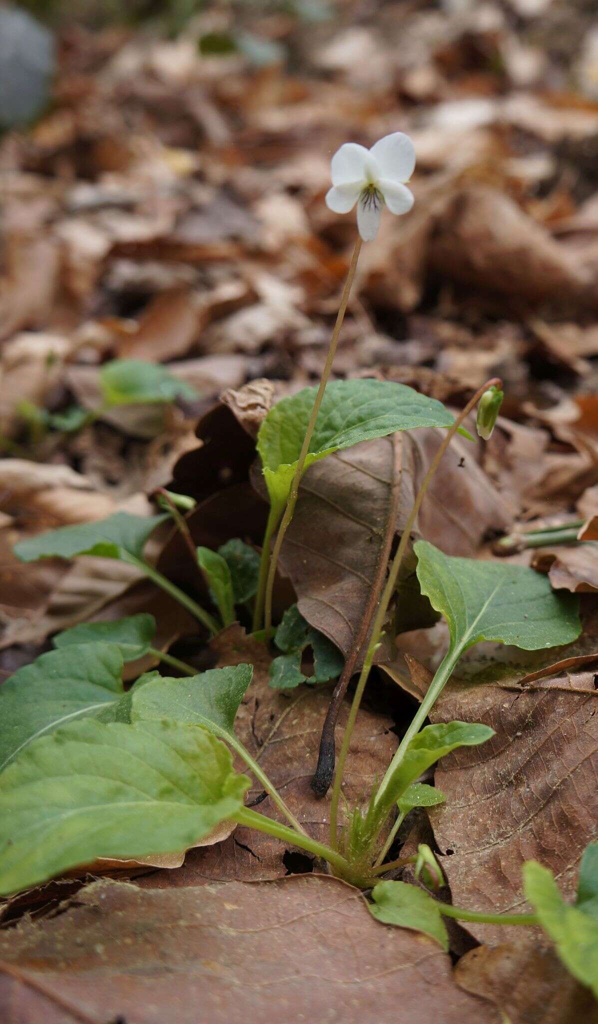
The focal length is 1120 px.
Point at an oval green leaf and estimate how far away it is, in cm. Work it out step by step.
Location: (339, 424)
Edges: (259, 451), (435, 399)
Size in pixels = √((435 − 259)² + (451 − 399)²) = 184 px
True size ≈ 2.8 cm
Distance from the camera = focal length × true size ÷ size in pixels = 1120 × 2.8 ÷ 184 = 17.0 cm
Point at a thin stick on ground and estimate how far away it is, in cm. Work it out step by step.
Location: (360, 637)
Edges: (317, 794), (397, 434)
Size in pixels = √((397 − 317)² + (794 − 434)²) = 369 px
True size ≈ 5.4 cm
Distance from the camera = focal length × true size ÷ size in pixels = 1120 × 5.4 ÷ 369 = 16.4 cm
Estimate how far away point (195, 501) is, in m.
0.208
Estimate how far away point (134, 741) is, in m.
0.142
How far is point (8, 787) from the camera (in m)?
0.137
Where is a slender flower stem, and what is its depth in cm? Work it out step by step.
Location: (383, 611)
Edges: (330, 841), (494, 378)
Size in pixels = √((494 − 330)² + (841 − 378)²) = 491 px
True size ≈ 7.0 cm
Distance from the camera = focal length × true size ÷ size in pixels = 1120 × 7.0 ÷ 491 = 16.0 cm
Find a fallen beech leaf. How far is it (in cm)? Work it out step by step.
Location: (362, 520)
Edges: (293, 582), (473, 455)
Size in pixels = √((473 − 293)² + (582 − 455)²) = 220 px
True size ≈ 3.6 cm
Distance from the camera = focal length × true size ÷ size in pixels = 1120 × 3.6 ÷ 220 = 18.3 cm
